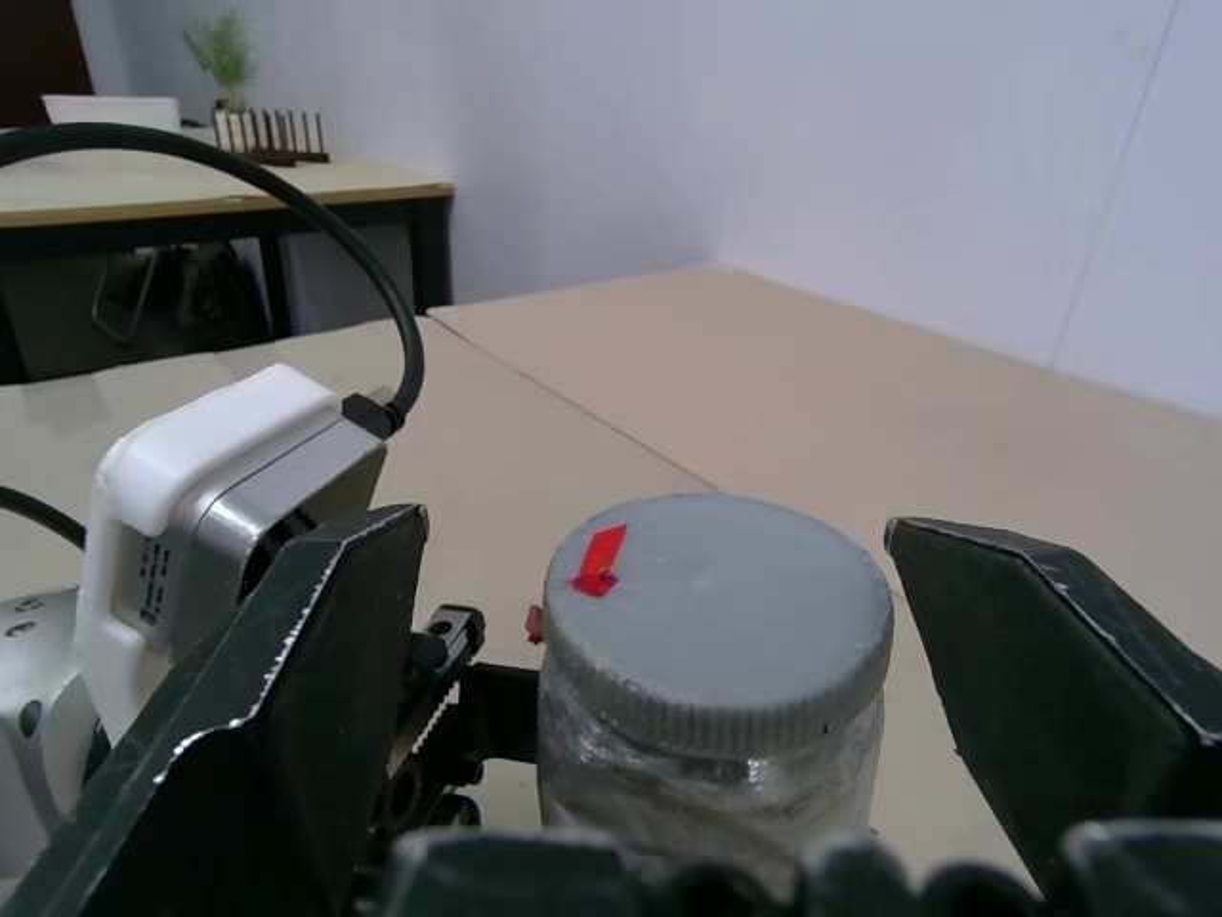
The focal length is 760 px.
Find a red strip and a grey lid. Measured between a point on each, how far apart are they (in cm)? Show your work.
Red strip: at (596, 577), depth ≈ 9.7 cm
Grey lid: at (736, 640), depth ≈ 8.7 cm
Offset across the image ≈ 1.7 cm
Depth offset = 9.7 − 8.7 = 1.0 cm
Total distance = √(offset across the image² + depth offset²) = √(1.7² + 1.0²) = 2.0 cm
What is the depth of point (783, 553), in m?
0.100
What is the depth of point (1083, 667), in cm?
6.6
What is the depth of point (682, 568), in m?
0.097
